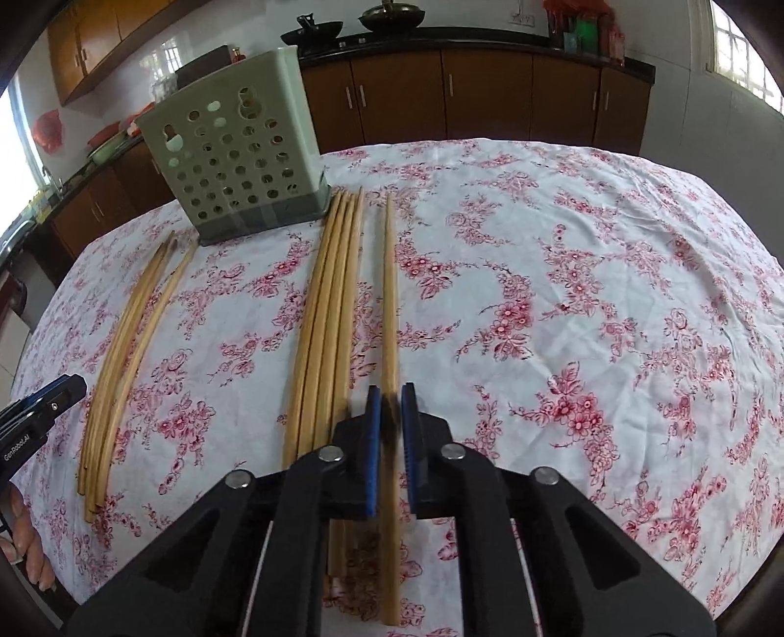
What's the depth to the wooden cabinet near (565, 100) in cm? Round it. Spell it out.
Ninety-six centimetres.
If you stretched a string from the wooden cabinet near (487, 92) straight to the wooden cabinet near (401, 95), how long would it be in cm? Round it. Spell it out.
Thirty-eight centimetres.
